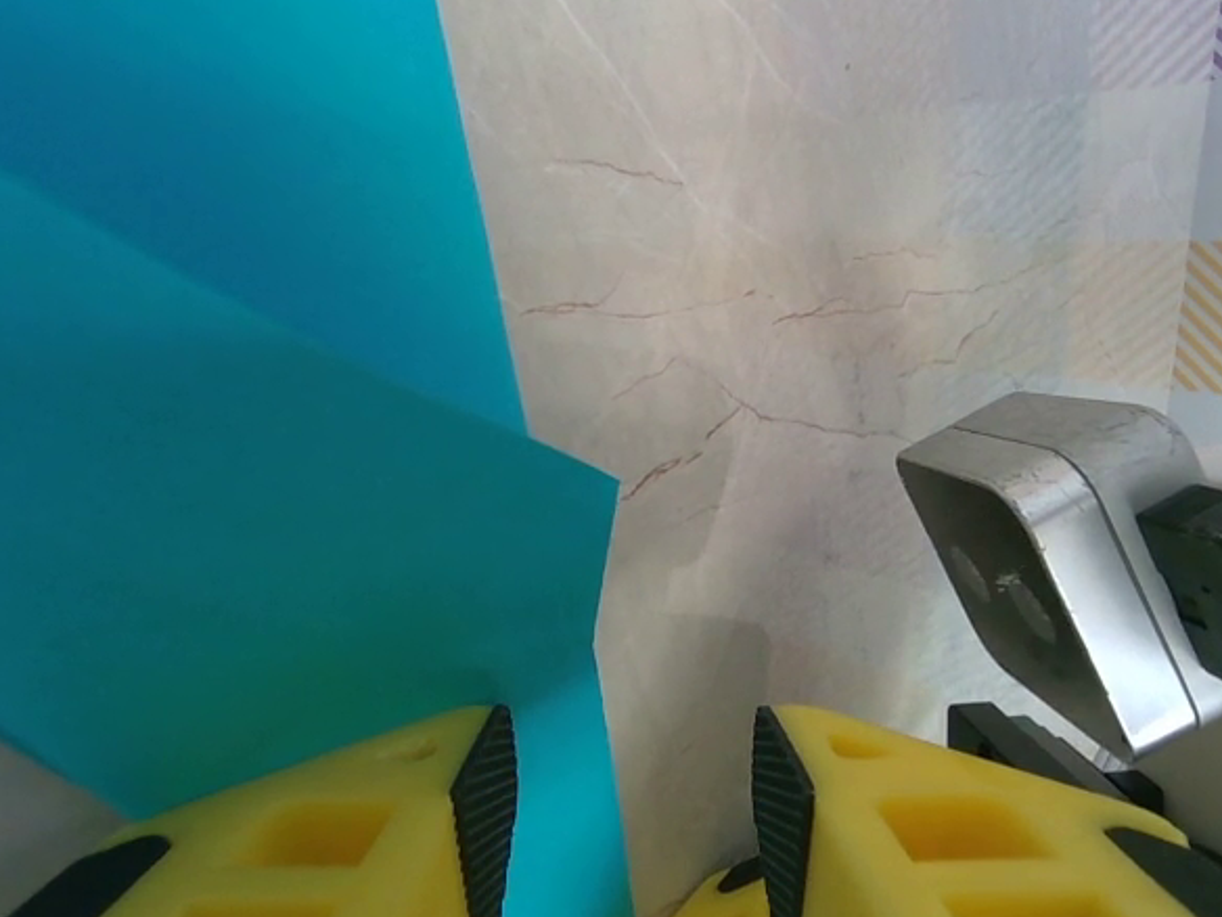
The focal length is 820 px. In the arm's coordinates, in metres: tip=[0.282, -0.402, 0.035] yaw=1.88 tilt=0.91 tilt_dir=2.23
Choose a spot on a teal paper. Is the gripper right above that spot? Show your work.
Teal paper: at (233, 97)
Going straight down, the gripper lands at: (534, 703)
Offset right in the image ≈ -0.031 m
Offset up in the image ≈ 0.067 m
Image right, in the arm's axes = (cos(yaw), sin(yaw)) = (cos(1.88), sin(1.88)) = (-0.304, 0.953)
Image up, in the arm's axes = (-sin(yaw), cos(yaw)) = (-0.953, -0.304)
Move = offset right · image right + offset up · image up = -0.031 · (-0.304, 0.953) + 0.067 · (-0.953, -0.304) = (-0.054, -0.050) m
Goal = tip + move = (0.282, -0.402) + (-0.054, -0.050) = (0.228, -0.452) m
Distance to move = √((-0.054)² + (-0.050)²) = 0.074 m
Lined up (within 0.02 m)? 0.074 ≥ 0.02, so no
